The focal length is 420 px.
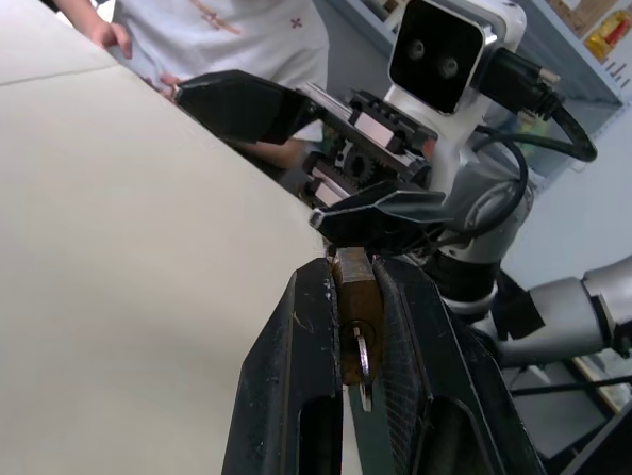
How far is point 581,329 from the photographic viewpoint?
12.85 inches

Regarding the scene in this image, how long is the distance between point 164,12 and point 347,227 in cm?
90.1

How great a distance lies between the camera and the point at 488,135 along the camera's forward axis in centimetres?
23.9

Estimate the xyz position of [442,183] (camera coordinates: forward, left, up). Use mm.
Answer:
(223, -67, 29)

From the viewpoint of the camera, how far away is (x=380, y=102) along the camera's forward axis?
188 millimetres

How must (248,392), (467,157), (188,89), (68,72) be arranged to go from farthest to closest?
(68,72)
(467,157)
(188,89)
(248,392)

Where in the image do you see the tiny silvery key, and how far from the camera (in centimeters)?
(363, 365), 8.3 centimeters

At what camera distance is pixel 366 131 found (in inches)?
7.10

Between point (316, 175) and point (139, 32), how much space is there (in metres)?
0.855

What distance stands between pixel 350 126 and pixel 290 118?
26mm

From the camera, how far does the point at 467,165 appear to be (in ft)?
0.745

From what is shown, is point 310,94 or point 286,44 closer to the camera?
point 310,94

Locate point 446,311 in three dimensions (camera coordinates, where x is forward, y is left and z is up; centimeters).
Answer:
(7.2, -2.2, -1.3)

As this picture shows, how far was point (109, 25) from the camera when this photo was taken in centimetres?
79.5

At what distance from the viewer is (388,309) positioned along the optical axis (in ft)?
0.259

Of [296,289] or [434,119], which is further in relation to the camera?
[434,119]

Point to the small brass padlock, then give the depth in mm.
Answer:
(352, 299), 88 mm

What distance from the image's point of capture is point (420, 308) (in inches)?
2.84

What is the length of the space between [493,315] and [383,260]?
30.5 cm
